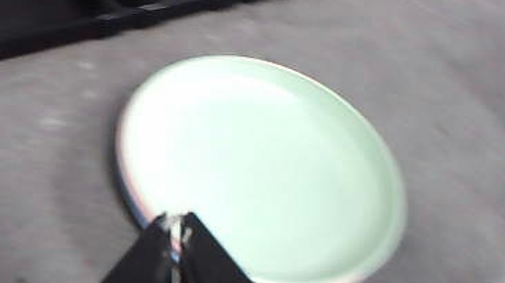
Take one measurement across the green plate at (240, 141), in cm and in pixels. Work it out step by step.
True size ≈ 21.3 cm
Edges: (131, 97), (394, 246)
Apparent size = √((394 − 131)² + (246 − 97)²) = 302 px
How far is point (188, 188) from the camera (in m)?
0.454
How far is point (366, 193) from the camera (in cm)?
47.7
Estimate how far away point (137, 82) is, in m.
0.520
